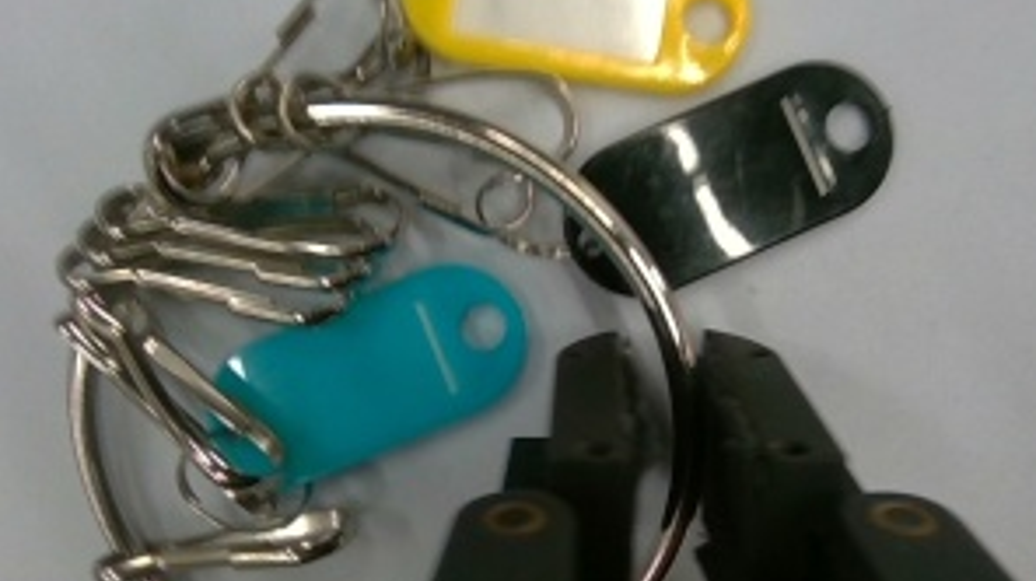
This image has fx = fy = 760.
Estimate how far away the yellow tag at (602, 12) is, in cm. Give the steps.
True size ≈ 4.6 cm
Endpoints: (407, 12), (747, 12)
Size in the image = 747 − 407 = 340 px
Distance from the camera = focal length × true size ÷ size in the image = 760 × 4.6 ÷ 340 = 10.3 cm
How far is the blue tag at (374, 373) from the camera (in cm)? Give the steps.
True size ≈ 4.0 cm
Endpoints: (263, 421), (521, 311)
Size in the image = √((521 − 263)² + (421 − 311)²) = 280 px
Distance from the camera = focal length × true size ÷ size in the image = 760 × 4.0 ÷ 280 = 10.9 cm
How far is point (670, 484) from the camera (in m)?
0.092
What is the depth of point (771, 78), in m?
0.104
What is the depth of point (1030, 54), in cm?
10.6
